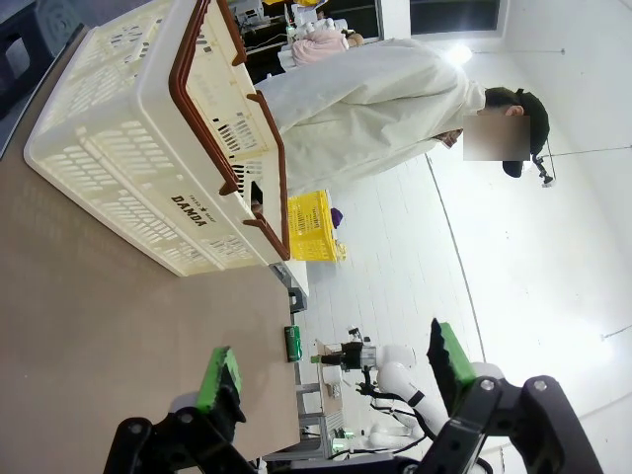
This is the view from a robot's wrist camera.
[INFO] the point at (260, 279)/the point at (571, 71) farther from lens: the point at (571, 71)
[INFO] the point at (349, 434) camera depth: 9.0 feet
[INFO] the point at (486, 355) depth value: 11.9 feet
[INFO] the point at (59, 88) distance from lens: 1.0 feet
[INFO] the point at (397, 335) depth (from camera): 12.9 feet
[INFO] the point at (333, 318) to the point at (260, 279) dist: 10.6 feet
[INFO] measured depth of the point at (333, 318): 13.7 feet
